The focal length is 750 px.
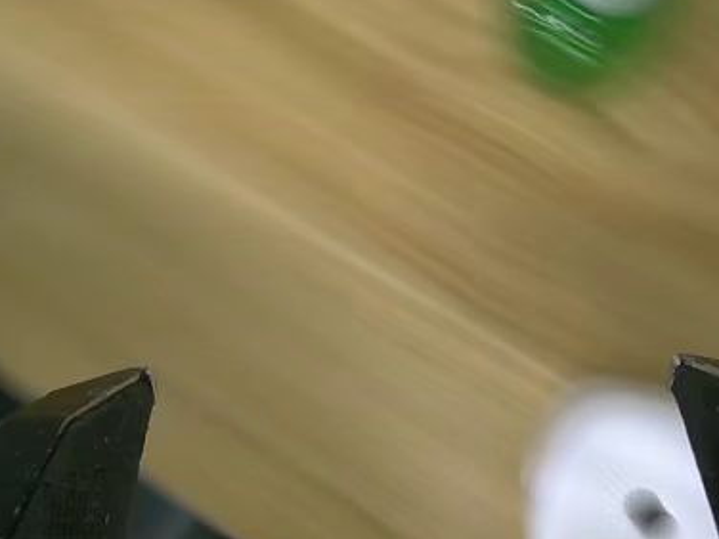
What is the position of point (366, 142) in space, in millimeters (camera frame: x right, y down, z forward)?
(2, -38, 229)

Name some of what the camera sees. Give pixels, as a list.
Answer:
- heater (637,513)

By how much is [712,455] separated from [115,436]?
7.4 cm

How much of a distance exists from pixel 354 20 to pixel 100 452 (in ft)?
0.595

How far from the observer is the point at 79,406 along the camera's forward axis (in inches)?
3.21

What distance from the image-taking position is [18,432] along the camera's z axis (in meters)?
0.076

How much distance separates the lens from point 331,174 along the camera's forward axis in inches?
9.12

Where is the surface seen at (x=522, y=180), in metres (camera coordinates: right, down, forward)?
(0.047, -0.025, 0.216)

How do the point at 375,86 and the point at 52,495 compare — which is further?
the point at 375,86

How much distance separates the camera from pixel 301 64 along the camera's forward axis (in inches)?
9.31

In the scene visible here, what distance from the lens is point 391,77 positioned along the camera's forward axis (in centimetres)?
22.9

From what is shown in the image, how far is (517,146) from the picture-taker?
0.710ft

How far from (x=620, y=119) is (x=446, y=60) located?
5.3 cm

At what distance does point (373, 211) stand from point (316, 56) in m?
0.052

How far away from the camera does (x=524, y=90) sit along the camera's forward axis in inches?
8.53

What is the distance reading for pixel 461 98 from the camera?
0.728 feet

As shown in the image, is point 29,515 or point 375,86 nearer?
point 29,515
